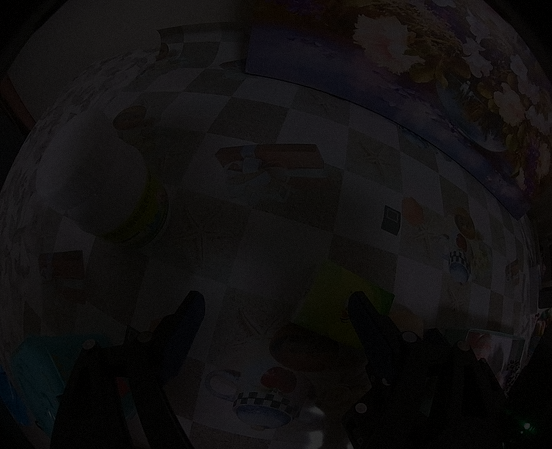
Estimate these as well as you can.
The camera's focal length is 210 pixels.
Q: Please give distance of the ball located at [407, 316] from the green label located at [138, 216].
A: 0.202 m.
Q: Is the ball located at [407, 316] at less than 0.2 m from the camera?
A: Yep.
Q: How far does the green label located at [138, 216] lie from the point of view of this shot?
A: 0.104 m.
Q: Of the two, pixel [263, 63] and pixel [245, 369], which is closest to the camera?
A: Pixel [245, 369].
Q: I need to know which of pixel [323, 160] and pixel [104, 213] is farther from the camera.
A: Pixel [323, 160].
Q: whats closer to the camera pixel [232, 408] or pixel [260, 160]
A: Pixel [232, 408].
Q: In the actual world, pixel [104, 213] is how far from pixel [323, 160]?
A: 0.175 m.
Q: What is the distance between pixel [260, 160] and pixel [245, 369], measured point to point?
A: 0.168 m.
